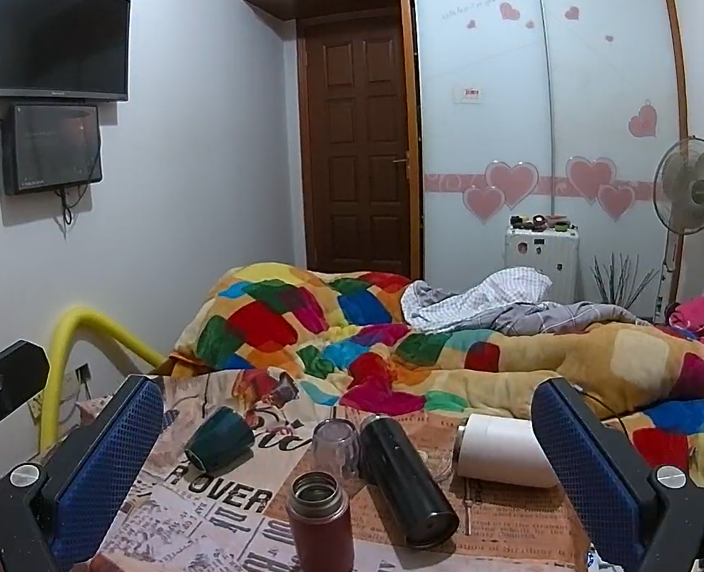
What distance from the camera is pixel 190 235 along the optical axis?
2099 mm

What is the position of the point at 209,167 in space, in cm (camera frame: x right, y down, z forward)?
(-76.0, -62.7, 220.8)

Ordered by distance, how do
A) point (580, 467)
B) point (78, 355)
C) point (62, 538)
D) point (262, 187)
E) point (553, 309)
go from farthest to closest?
point (262, 187) → point (78, 355) → point (553, 309) → point (580, 467) → point (62, 538)

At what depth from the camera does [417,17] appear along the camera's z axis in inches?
81.19

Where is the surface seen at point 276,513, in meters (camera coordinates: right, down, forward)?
(-0.091, 0.282, 0.488)

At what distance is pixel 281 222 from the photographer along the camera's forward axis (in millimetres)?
3084

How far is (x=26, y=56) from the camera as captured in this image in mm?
975

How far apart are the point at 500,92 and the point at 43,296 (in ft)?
7.43

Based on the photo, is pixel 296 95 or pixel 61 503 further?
pixel 296 95

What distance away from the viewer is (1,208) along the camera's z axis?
3.463ft

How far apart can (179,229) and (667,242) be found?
7.725 ft

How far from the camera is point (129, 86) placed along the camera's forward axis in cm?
155.4

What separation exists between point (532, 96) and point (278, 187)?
1.80 metres

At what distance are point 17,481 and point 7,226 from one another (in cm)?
146.7

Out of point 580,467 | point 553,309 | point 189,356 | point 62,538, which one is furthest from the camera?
point 189,356

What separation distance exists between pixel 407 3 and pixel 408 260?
1.72m

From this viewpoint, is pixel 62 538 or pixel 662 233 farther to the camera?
pixel 662 233

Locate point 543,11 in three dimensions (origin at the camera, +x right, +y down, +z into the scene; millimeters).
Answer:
(1026, -1428, 1833)

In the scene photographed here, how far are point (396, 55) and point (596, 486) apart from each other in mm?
3097

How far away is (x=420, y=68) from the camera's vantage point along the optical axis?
2.15m

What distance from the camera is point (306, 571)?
0.40 m

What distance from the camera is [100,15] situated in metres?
1.23
